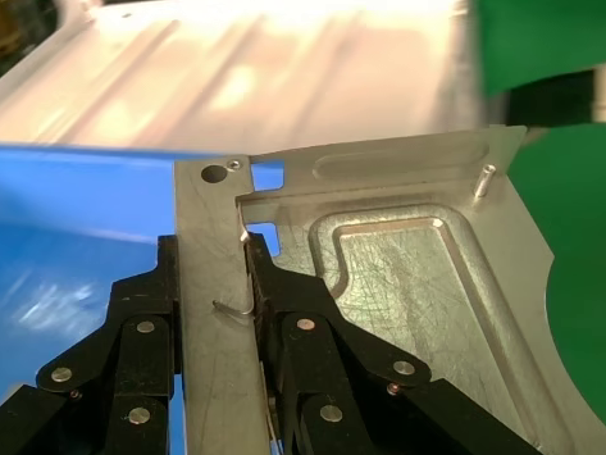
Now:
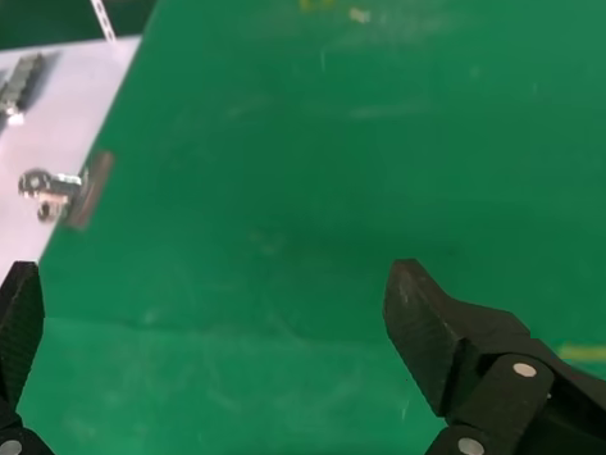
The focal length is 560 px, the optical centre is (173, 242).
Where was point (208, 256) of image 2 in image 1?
out of view
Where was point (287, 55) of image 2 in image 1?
out of view
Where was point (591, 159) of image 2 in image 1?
out of view
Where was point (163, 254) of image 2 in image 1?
out of view
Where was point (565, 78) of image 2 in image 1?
out of view
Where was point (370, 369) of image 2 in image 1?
out of view
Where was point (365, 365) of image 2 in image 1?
out of view
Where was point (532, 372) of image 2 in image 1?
on the gripper
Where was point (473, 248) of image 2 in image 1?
out of view
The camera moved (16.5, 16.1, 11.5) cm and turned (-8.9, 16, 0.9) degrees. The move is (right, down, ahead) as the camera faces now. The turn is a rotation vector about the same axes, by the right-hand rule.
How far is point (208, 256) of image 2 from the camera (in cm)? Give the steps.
Match in image 1: out of view, so can't triangulate
Depth ≈ 34.0 cm
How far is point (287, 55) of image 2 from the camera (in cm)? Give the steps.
Match in image 1: out of view, so can't triangulate
Depth ≈ 45.0 cm
